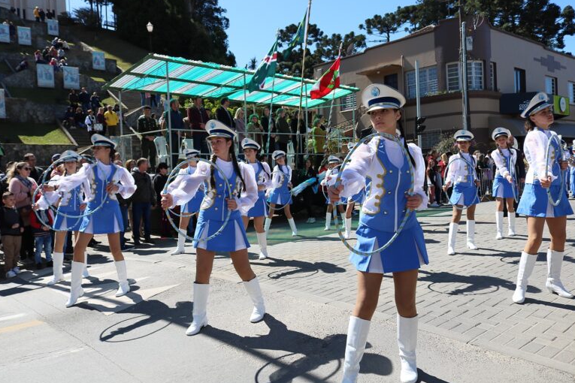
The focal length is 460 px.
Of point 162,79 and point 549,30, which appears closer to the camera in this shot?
point 162,79

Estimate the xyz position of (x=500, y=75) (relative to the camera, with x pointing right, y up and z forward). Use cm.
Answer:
(1342, 730, 2902)

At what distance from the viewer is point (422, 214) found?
1616 cm

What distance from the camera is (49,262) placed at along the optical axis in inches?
375

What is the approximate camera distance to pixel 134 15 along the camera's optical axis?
5385 cm

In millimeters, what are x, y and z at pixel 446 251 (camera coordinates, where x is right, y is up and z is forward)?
(3114, -1168, 9027)

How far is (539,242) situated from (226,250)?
3.63 meters

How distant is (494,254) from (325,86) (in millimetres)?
9489

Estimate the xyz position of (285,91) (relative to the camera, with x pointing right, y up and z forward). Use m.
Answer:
(-0.09, 4.04, 18.51)

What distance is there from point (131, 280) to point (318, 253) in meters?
3.60

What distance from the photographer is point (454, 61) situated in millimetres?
27509

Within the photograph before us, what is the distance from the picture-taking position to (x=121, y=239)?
35.8 ft

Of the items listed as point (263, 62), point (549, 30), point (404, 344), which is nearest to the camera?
point (404, 344)

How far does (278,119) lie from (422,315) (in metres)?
12.4

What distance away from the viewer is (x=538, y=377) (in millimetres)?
3589

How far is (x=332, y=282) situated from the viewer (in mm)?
6778

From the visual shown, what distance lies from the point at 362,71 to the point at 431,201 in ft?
47.3

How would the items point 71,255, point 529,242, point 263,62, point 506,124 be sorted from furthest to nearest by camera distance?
point 506,124
point 263,62
point 71,255
point 529,242

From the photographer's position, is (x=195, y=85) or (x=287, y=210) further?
(x=195, y=85)

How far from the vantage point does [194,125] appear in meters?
14.0

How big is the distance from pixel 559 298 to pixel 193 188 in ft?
14.9

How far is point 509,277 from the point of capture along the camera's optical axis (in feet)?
22.0

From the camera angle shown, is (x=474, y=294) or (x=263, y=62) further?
(x=263, y=62)
